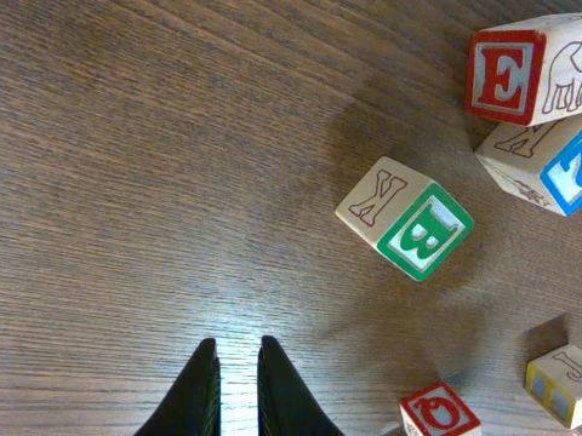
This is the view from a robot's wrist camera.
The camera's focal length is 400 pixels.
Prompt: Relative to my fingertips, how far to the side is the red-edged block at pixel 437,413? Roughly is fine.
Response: right by 4 inches

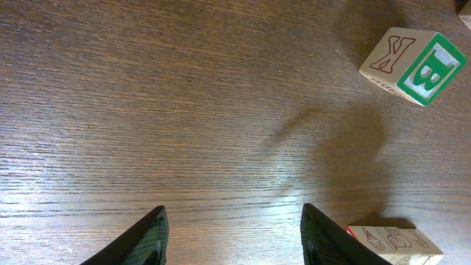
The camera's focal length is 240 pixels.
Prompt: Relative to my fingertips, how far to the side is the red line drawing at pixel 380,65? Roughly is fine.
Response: right by 3 inches

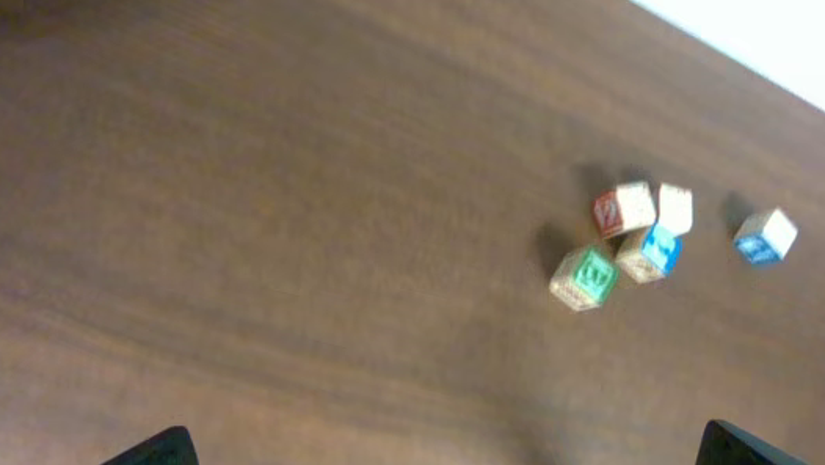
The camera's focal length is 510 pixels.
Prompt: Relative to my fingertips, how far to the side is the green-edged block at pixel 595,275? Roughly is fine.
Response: right by 4 inches

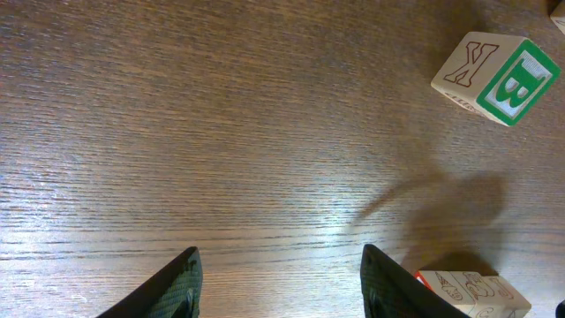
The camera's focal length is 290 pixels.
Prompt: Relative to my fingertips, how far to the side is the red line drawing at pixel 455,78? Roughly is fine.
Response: right by 3 inches

